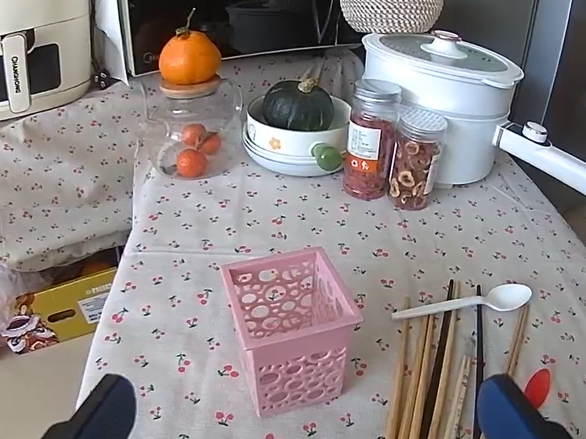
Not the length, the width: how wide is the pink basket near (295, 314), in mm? 77
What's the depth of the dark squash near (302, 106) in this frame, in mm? 524
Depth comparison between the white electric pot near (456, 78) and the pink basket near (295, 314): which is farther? white electric pot
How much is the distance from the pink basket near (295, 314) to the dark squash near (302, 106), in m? 0.310
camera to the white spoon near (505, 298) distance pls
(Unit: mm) 405
